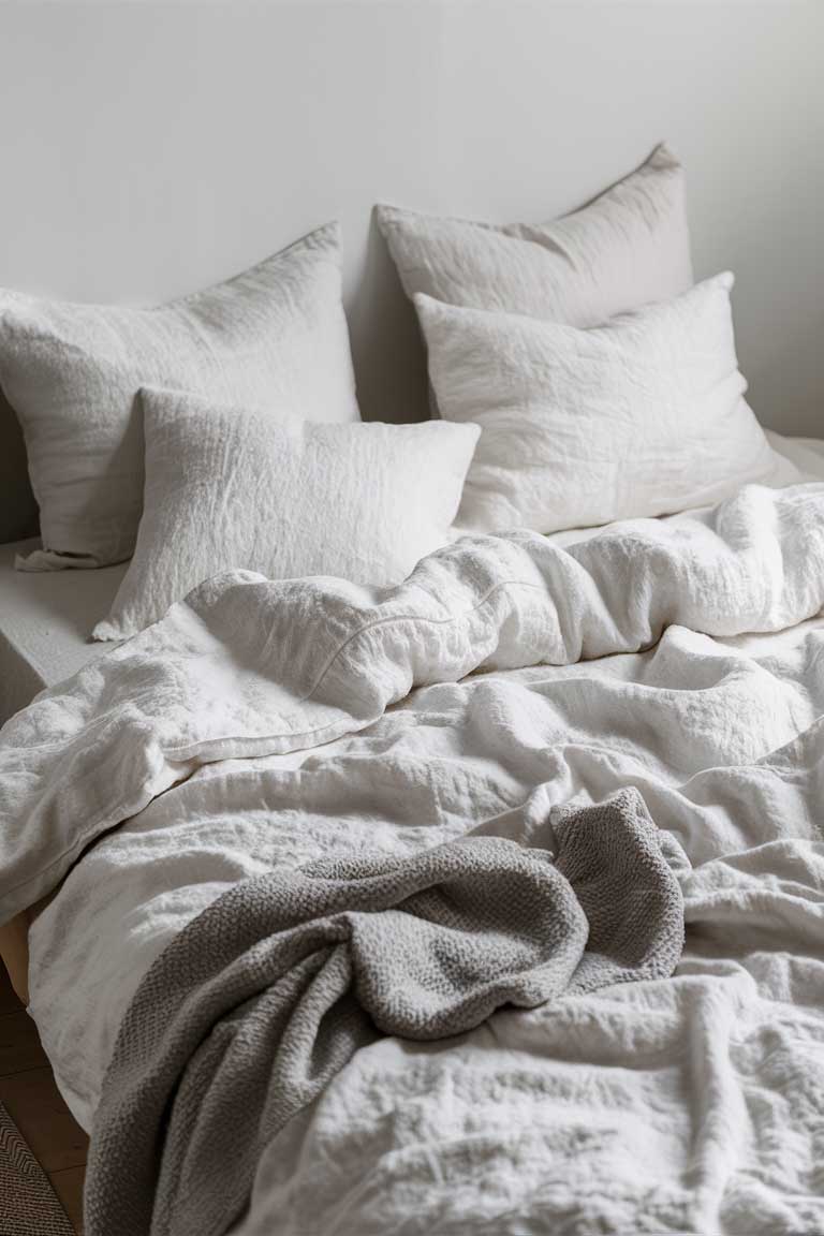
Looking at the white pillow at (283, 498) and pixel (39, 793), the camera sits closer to pixel (39, 793).
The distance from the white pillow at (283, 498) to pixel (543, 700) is 0.65 m.
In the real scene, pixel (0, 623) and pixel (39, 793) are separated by 0.58 m, point to point.
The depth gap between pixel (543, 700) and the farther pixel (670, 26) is 1.09 m.
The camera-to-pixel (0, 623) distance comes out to 3.37 m.
